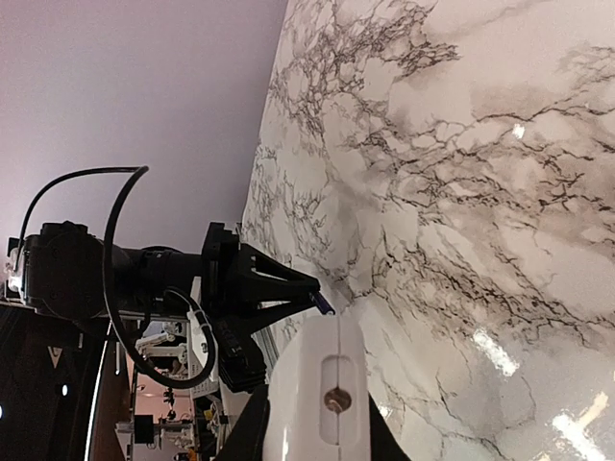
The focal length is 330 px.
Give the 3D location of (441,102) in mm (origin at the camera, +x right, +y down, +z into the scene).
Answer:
(90, -80, 187)

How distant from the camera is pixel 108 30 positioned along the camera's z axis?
1.822ft

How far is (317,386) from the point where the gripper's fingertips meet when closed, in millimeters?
41

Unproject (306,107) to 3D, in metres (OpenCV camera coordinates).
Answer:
(0.008, -0.162, 0.424)

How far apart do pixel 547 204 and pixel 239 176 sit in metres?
0.705

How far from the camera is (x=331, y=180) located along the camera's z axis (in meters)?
0.334

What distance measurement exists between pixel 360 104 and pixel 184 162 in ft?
1.780

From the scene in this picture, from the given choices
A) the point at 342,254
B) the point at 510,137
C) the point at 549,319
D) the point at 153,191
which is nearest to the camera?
the point at 549,319

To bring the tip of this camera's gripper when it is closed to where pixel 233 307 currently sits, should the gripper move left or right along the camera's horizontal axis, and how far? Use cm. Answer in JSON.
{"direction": "left", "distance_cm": 5.5}

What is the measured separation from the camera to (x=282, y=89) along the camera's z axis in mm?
542

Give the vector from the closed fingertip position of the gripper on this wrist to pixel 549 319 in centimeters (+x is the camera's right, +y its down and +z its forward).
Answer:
(10.5, -1.2, 1.7)

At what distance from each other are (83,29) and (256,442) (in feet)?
2.718

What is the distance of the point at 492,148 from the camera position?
149 mm

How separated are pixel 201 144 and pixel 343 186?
0.508 metres

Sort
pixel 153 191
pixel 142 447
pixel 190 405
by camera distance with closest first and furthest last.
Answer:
pixel 153 191
pixel 142 447
pixel 190 405

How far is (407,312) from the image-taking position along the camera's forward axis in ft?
0.670

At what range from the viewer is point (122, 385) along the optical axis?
3980mm

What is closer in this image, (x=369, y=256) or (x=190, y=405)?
(x=369, y=256)

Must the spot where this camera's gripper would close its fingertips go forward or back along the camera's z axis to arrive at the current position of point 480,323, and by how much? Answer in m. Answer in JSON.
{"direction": "forward", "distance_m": 0.054}

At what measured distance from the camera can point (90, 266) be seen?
0.579ft

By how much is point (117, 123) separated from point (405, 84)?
65.4 centimetres

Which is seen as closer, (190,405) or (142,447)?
(142,447)

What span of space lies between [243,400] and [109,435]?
4478mm

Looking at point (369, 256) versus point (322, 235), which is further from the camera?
point (322, 235)

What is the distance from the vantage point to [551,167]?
0.380ft

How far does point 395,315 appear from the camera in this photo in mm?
217

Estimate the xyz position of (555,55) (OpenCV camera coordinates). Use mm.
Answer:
(119, -80, 107)
